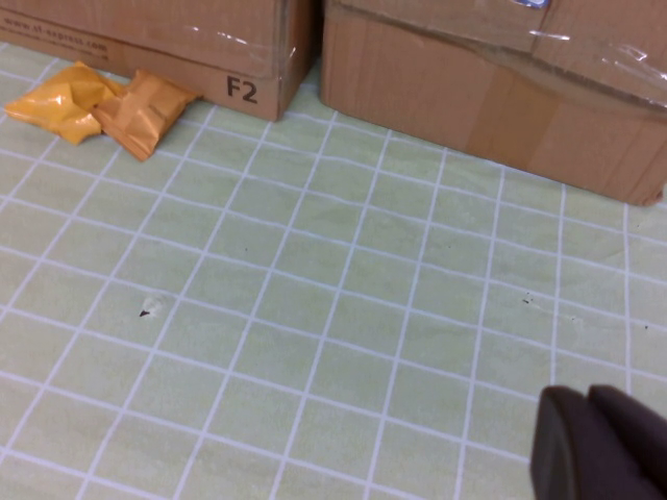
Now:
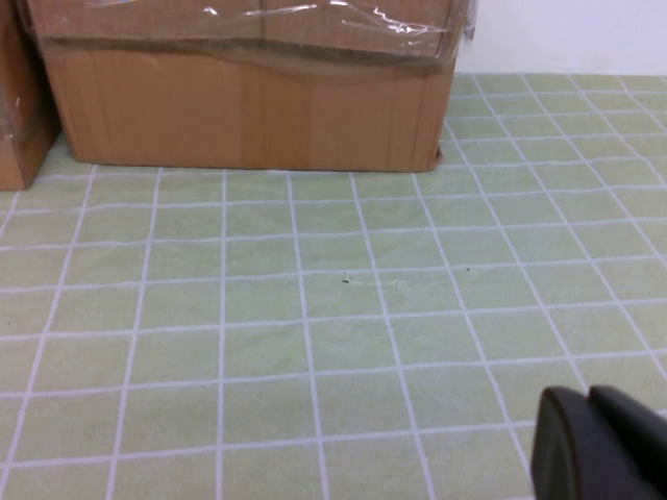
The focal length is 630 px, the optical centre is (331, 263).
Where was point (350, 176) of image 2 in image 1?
[563, 189]
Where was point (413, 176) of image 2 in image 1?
[625, 207]
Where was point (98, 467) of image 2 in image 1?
[292, 397]
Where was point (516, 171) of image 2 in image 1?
out of view
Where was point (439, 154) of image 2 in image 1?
[660, 195]
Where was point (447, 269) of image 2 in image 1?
[626, 320]
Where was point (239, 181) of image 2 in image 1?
[456, 165]
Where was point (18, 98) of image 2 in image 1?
[294, 48]
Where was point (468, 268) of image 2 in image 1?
[646, 325]
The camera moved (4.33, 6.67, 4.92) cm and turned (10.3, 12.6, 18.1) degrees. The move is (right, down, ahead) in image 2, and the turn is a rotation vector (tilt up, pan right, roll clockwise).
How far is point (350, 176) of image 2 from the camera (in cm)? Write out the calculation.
In image 1: (563, 189)
Lens distortion: small
Corrected for the turn = (563, 189) rotated by (-10.3, -12.6, -18.1) degrees = (401, 259)
Parallax in y = 259 - 176 = 83 px
Pixels from centre = 259 - 263 = -4 px
Depth = (focal length * move down - pixels from centre * move ahead) / parallax = (630 * 6.67 - (-4) * 4.92) / 83 = (4202.1 - (-19.68)) / 83 = 4221.78 / 83 = 50.9 cm
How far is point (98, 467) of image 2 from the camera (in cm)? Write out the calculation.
In image 1: (292, 397)
Lens distortion: small
Corrected for the turn = (292, 397) rotated by (-10.3, -12.6, -18.1) degrees = (212, 556)
Parallax in x = 212 - 98 = 114 px
Pixels from centre = 212 - 331 = -119 px
Depth = (focal length * move right - pixels from centre * move ahead) / parallax = (630 * 4.33 - (-119) * 4.92) / 114 = (2727.9 - (-585.48)) / 114 = 3313.38 / 114 = 29.1 cm
